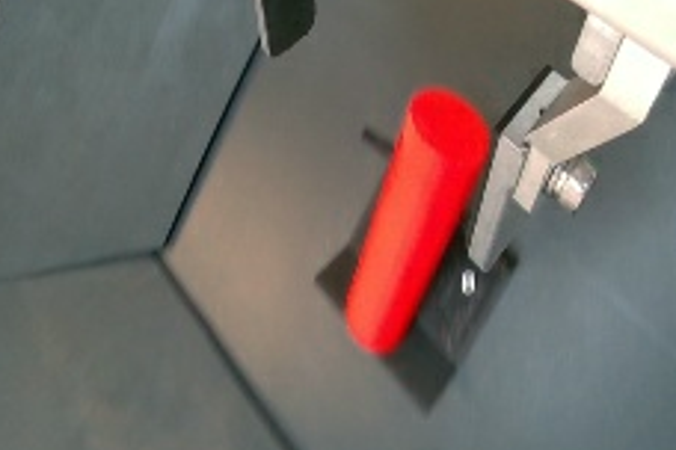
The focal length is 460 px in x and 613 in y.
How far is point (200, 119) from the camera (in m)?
0.462
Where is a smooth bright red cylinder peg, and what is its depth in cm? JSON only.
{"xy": [446, 143], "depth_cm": 25.2}
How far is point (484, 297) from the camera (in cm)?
35.5
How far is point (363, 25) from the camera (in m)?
0.413
